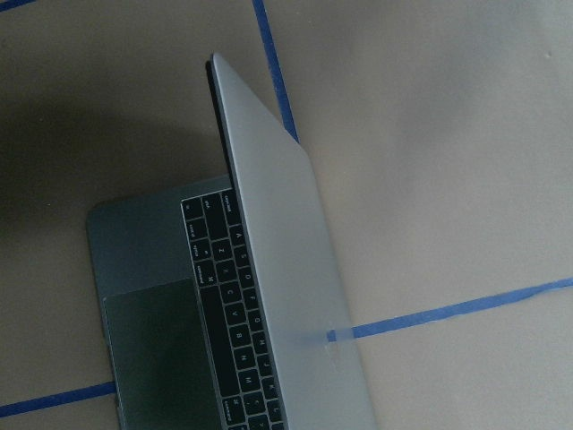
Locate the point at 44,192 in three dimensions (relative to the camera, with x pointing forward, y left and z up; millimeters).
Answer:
(405, 236, 25)

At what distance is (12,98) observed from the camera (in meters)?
0.419

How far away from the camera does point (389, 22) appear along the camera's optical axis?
1.269 ft

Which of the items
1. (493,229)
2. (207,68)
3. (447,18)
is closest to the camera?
(207,68)

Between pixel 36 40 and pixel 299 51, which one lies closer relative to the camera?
pixel 299 51

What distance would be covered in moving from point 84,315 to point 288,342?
0.941 feet

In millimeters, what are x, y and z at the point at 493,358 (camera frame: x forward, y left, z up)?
(346, -172, -117)

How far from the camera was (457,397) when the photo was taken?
1.132 ft

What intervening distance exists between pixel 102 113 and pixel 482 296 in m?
0.388

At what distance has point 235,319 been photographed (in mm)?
362

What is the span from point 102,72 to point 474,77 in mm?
353

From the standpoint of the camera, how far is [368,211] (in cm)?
37.0

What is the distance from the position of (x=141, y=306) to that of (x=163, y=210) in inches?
3.56

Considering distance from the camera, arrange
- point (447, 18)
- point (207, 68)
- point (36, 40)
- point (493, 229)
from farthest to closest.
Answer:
point (36, 40) → point (447, 18) → point (493, 229) → point (207, 68)

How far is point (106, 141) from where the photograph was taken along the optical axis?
403 millimetres

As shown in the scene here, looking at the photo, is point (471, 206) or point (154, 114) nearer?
point (471, 206)

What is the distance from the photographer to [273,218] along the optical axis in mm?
201

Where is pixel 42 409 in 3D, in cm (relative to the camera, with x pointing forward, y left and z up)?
(38.2, 22.5, -17.7)

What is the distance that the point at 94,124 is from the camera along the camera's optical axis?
407mm

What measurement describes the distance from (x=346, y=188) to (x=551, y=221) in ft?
0.576

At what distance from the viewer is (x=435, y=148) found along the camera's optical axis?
37.0 centimetres

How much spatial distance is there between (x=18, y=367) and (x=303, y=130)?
1.137ft

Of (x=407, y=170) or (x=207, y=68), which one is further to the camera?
(x=407, y=170)
